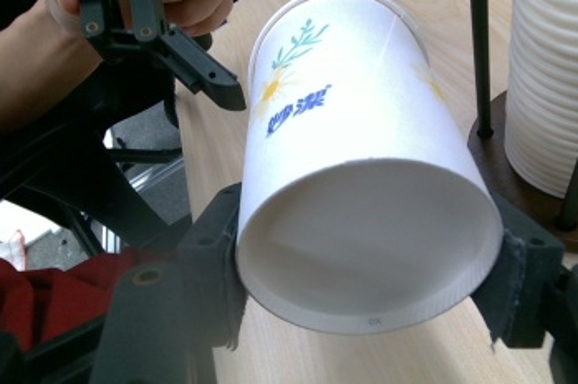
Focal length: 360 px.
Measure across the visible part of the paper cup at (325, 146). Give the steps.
True span ≈ 8.2 cm
Edge pixels: (270, 22), (405, 324)
Apparent span = √((405 - 270)² + (324 - 22)²) = 331 px
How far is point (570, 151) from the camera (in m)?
0.141
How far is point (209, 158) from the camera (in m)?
0.301
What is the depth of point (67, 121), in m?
0.367
